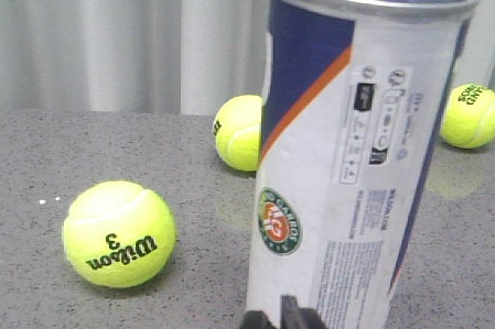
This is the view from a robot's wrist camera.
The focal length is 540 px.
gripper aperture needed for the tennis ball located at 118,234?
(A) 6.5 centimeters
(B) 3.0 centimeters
(A) 6.5 centimeters
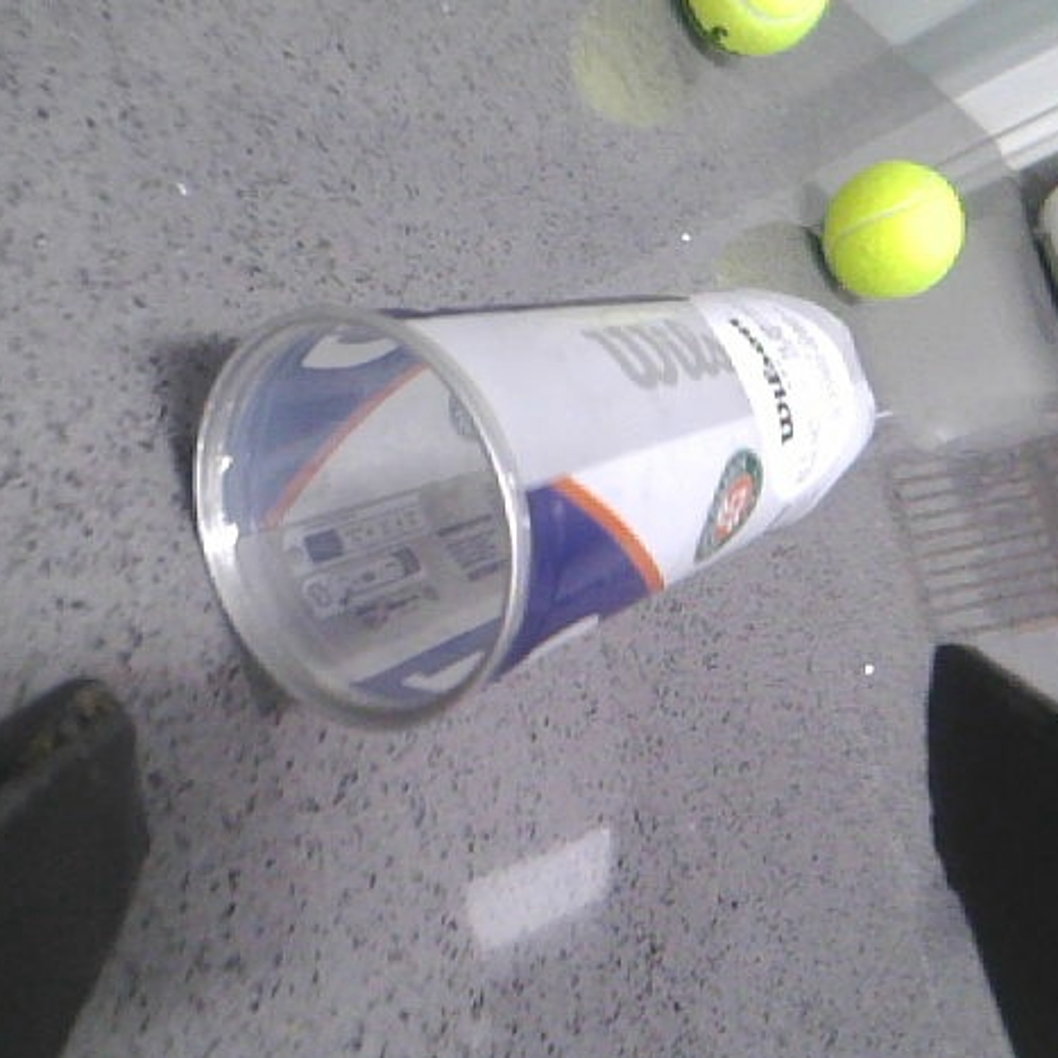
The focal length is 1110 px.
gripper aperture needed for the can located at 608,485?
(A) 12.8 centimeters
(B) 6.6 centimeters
(B) 6.6 centimeters
